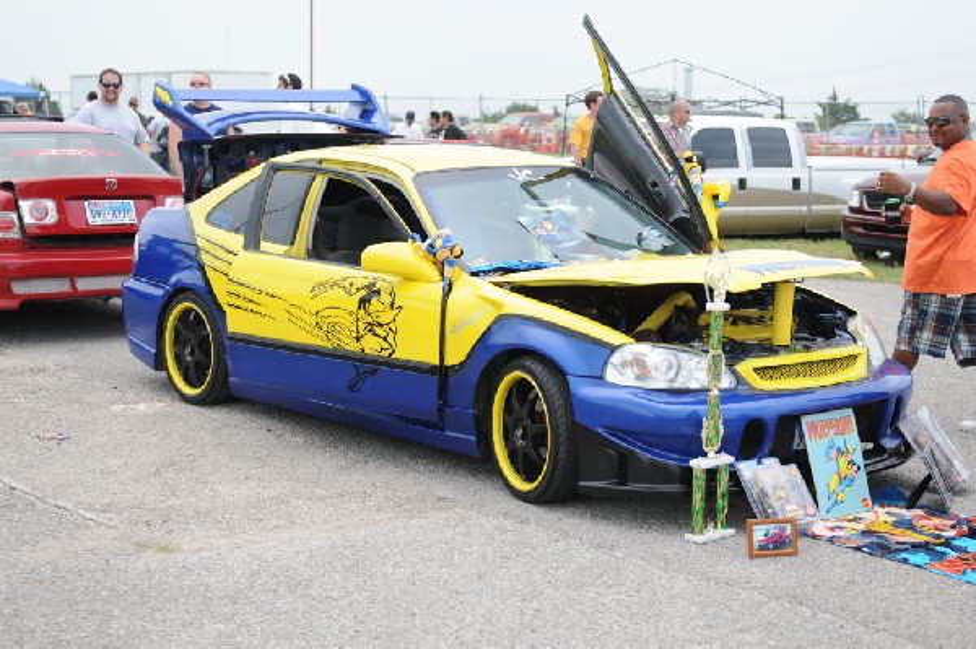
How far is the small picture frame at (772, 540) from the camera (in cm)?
525.8
